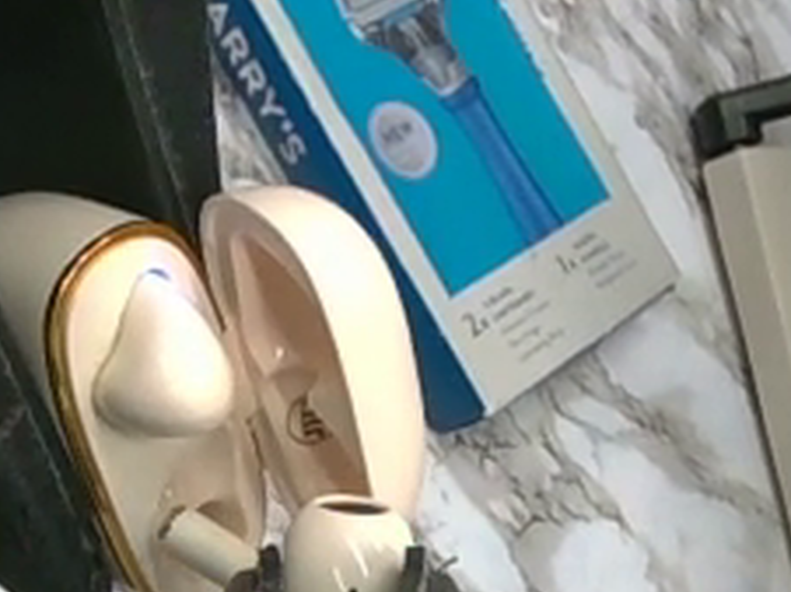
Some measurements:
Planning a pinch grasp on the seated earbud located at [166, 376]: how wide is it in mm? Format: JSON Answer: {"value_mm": 13}
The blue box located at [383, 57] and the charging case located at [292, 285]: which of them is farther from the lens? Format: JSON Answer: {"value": "blue box"}
